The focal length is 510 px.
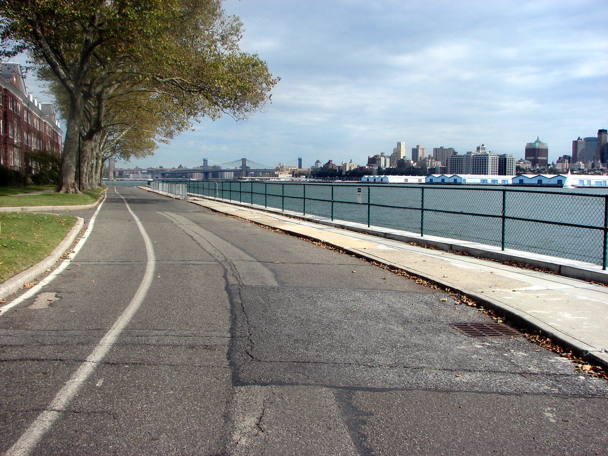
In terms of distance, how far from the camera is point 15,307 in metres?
6.55

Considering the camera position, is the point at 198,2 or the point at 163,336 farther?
the point at 198,2

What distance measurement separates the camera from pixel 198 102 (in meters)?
31.9

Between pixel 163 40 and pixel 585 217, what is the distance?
2702cm

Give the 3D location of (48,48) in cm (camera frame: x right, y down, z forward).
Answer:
(-1301, -914, 2586)

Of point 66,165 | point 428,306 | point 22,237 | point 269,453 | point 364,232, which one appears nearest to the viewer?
point 269,453

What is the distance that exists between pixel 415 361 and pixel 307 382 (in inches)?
48.7

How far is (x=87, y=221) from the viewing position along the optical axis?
59.9 ft

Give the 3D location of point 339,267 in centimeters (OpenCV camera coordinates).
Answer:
(72, 79, 1017)

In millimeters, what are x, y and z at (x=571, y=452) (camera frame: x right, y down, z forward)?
(1786, 1496, 3393)

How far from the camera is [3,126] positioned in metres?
49.4

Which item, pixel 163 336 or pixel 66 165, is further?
pixel 66 165

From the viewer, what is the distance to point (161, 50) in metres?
24.6

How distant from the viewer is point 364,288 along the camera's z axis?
8258 mm

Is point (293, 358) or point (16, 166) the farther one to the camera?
point (16, 166)

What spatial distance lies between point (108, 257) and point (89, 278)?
223cm

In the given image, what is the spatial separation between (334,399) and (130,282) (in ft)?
16.9

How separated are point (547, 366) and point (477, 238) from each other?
402 inches

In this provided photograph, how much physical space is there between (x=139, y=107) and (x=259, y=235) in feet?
91.5

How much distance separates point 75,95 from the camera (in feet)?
97.8

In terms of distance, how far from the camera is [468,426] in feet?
12.2

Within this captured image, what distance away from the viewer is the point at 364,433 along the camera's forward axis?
3.57 meters

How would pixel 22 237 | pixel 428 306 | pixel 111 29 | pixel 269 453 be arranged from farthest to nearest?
pixel 111 29, pixel 22 237, pixel 428 306, pixel 269 453
